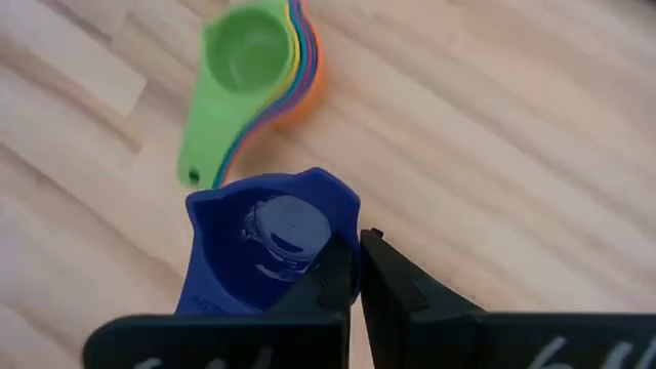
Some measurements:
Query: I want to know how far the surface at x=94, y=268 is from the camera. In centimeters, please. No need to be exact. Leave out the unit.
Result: 32
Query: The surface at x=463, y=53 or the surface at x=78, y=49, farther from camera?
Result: surface at x=78, y=49
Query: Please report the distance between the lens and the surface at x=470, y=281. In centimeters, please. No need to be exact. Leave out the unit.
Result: 27
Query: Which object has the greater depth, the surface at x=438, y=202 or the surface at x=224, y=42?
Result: surface at x=438, y=202
